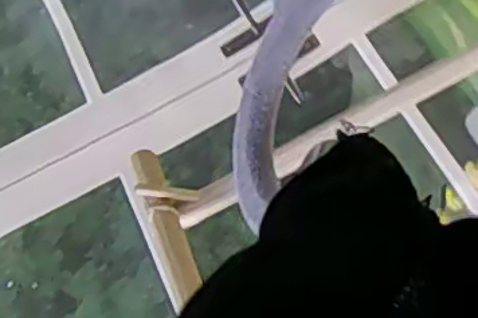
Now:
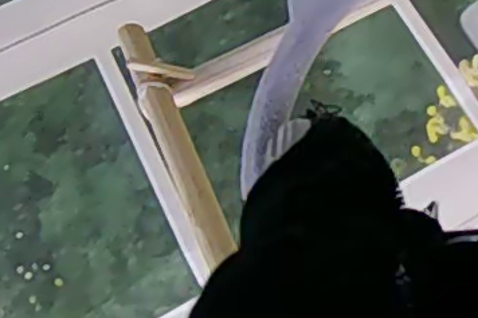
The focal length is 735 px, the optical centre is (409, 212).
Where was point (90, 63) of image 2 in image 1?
[116, 181]
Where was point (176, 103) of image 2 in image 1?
[182, 225]
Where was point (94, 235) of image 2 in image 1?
out of view
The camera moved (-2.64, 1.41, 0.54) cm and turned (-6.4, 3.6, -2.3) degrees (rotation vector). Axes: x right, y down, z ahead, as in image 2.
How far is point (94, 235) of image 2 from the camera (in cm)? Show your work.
Same point in image 1: out of view, so can't triangulate
Estimated depth ≈ 51.6 cm
